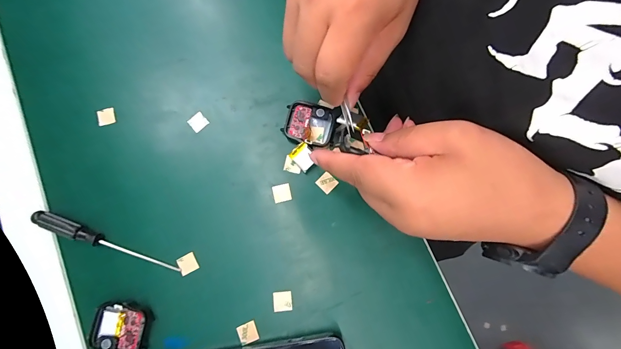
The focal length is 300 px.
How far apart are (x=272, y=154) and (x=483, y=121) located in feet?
0.566

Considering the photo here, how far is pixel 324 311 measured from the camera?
0.832ft

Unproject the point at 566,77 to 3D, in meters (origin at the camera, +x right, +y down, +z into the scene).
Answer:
(0.140, -0.053, 0.165)

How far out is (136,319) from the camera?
24.5 centimetres

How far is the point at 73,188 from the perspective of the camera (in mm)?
272

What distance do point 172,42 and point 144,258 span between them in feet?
0.681

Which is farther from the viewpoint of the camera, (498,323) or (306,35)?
(498,323)

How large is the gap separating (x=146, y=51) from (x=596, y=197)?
37.7 cm

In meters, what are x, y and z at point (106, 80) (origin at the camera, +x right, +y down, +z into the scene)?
(-0.202, -0.093, 0.298)

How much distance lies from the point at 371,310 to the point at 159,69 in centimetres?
29.9

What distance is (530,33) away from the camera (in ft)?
0.577

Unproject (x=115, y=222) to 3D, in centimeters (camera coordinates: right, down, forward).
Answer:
(-17.2, 4.3, 26.5)

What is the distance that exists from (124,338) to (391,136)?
26.5 centimetres

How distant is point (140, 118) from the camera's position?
28.5cm

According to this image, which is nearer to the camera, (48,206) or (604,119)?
(604,119)

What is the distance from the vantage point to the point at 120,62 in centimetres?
30.1

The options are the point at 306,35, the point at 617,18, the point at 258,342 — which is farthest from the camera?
the point at 258,342

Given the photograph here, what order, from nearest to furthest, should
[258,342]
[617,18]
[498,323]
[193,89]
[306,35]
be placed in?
[617,18] → [306,35] → [258,342] → [193,89] → [498,323]

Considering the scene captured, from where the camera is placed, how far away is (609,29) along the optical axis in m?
0.142

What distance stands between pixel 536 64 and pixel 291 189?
0.194 m

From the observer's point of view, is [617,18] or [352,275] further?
[352,275]

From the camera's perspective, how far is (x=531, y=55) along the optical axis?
0.586 ft

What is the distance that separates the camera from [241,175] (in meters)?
0.275
